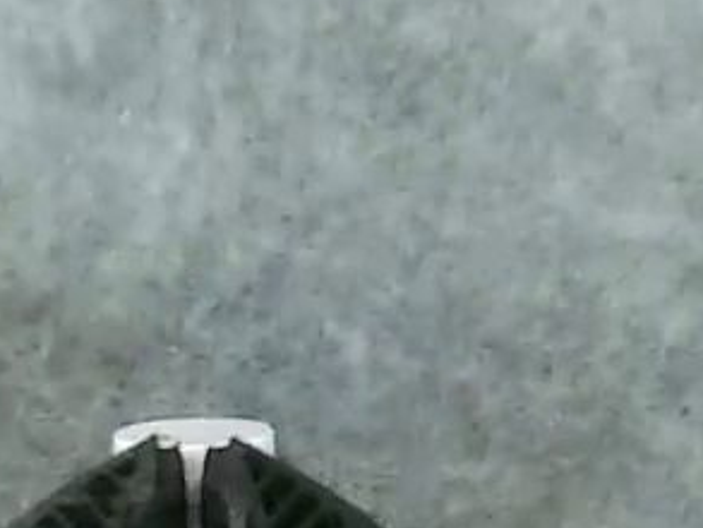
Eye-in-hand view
Checking: how far is the point at (193, 445) from my camera right now, in cm? Number only. 13
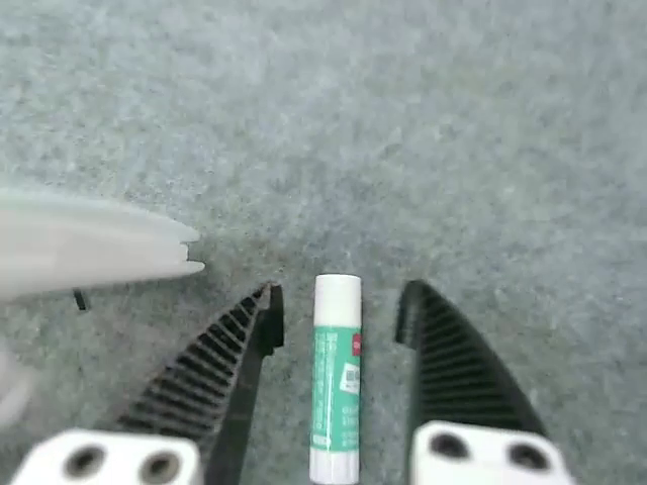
Checking: how far is the point at (528, 96) from my camera right now, in cm? Number only. 23
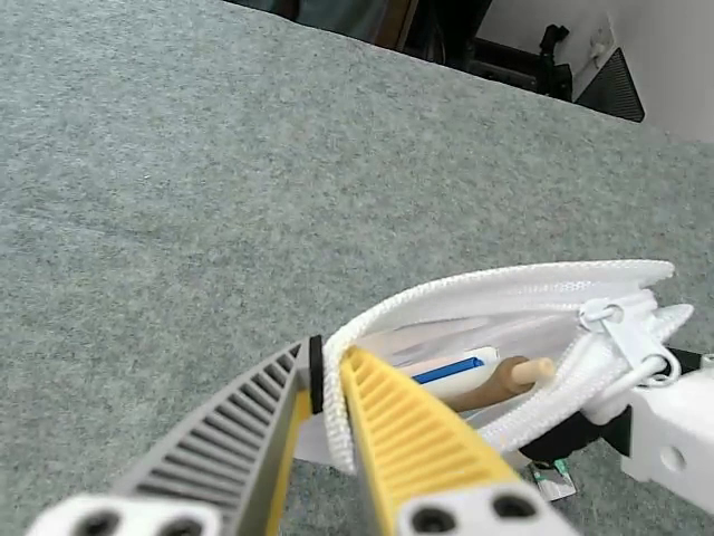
Checking: how far is the point at (341, 422) from my camera right now, in cm? Number only. 12
